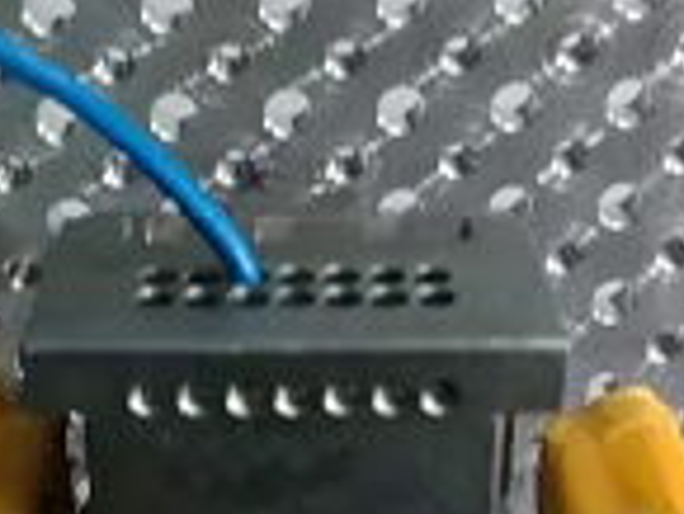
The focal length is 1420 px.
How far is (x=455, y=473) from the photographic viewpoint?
12.3 cm

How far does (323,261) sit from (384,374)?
0.015 meters

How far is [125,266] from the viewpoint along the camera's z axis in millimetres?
128

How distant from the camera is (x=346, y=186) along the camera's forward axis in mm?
254

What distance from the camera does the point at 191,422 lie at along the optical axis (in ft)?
0.390

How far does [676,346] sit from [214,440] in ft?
0.565

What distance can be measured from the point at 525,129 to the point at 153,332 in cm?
14.5

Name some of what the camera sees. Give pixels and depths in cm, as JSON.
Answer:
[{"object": "small metal block", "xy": [299, 323], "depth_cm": 11.9}]

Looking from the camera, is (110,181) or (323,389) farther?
(110,181)

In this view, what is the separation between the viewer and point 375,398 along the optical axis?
0.389 feet

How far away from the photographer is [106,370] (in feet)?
0.382

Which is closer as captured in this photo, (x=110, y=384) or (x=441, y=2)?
(x=110, y=384)

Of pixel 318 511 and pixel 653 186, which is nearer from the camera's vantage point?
pixel 318 511

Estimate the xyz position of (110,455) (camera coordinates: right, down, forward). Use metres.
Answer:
(-0.020, 0.017, 0.121)

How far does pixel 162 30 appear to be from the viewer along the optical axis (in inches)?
9.45

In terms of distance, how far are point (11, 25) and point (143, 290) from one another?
0.420 feet

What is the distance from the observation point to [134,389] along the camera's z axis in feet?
0.385

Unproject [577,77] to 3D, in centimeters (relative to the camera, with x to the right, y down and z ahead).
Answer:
(4.1, -3.1, 24.8)
